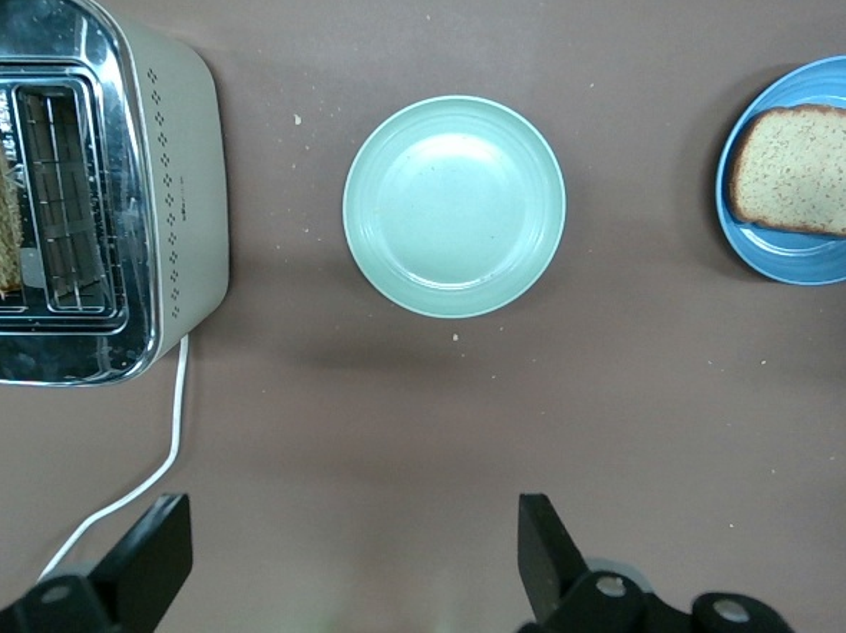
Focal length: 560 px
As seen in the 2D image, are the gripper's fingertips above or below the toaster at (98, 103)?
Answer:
Below.
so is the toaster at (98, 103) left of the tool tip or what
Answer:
Yes.
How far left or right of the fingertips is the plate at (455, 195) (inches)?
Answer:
Right: 2.7 inches.
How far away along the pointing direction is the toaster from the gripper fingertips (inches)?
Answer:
6.9 inches.
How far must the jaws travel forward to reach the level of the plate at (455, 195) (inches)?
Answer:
14.2 inches.
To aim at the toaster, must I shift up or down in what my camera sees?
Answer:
Up.
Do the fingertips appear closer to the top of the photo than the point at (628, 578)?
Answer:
Yes.
